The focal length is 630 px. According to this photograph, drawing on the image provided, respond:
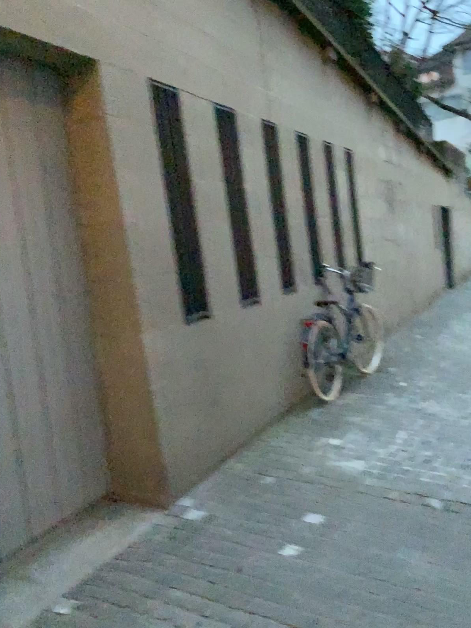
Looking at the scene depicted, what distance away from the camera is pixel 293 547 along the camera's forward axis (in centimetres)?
278

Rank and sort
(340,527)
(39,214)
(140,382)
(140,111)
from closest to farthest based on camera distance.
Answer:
(340,527), (39,214), (140,382), (140,111)

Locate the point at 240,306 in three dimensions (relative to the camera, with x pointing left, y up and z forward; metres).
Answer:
(-0.04, 0.06, 4.68)

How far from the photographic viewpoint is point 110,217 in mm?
3278

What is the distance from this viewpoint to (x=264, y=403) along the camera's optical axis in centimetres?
484

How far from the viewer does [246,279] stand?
4.85 m

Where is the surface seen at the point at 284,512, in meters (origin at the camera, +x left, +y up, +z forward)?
(-0.25, -1.00, 3.15)

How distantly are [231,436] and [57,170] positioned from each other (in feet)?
6.91

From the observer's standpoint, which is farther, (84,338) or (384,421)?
(384,421)

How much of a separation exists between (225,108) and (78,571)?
3341 mm

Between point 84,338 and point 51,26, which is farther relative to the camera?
point 84,338

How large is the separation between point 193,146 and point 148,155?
2.02 ft

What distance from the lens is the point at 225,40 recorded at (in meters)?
4.73

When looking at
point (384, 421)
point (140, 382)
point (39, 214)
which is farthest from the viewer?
point (384, 421)

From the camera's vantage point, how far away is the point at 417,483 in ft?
11.0

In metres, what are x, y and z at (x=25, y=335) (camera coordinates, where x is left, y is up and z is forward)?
(1.01, -0.10, 3.03)

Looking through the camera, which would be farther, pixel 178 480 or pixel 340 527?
pixel 178 480

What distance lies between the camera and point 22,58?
307 centimetres

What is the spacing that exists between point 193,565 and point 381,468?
139 centimetres

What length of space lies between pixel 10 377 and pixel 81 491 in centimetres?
84

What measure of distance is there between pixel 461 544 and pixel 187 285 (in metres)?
2.17

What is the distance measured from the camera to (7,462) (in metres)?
2.91

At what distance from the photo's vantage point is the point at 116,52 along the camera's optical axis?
340 cm
